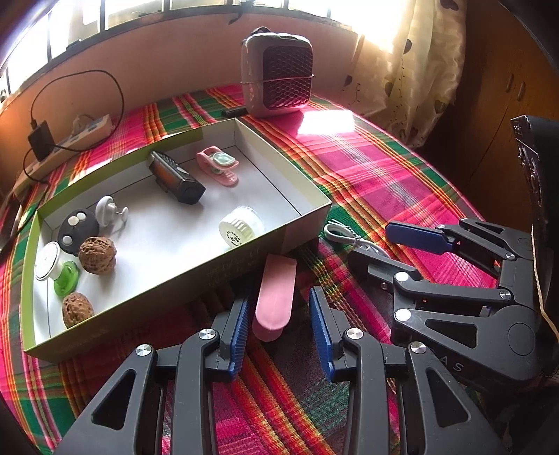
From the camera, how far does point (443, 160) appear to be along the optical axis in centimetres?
59.0

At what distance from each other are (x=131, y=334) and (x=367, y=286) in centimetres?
16.1

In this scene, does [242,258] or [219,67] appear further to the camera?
[219,67]

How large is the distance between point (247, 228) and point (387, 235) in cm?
11.4

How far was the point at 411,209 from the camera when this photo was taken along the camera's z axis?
194 millimetres

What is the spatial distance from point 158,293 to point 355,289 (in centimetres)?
12.1

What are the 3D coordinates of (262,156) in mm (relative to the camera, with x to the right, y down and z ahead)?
(-16, -73, 185)

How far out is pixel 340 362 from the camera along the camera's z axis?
0.221 ft

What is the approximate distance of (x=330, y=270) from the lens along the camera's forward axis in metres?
0.145

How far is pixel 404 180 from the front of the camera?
0.736 feet

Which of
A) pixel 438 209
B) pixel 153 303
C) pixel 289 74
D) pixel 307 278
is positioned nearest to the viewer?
pixel 153 303

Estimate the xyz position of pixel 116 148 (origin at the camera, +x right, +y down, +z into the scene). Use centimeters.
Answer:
(-23.6, -12.8, 22.5)

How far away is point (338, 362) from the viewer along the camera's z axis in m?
0.067

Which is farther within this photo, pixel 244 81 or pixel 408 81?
pixel 408 81

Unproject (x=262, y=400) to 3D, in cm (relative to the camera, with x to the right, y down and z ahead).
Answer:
(-0.9, 8.8, 9.3)

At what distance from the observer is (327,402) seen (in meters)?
0.094

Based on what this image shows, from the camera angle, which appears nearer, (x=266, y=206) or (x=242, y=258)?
(x=242, y=258)

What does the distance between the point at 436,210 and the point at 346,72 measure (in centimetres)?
58.1

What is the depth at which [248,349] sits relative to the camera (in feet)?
0.361

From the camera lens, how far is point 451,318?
6.5cm

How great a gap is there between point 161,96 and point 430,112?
2.572ft

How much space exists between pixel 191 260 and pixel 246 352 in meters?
0.070

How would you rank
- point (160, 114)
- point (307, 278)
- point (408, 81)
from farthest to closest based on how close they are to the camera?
point (408, 81), point (160, 114), point (307, 278)
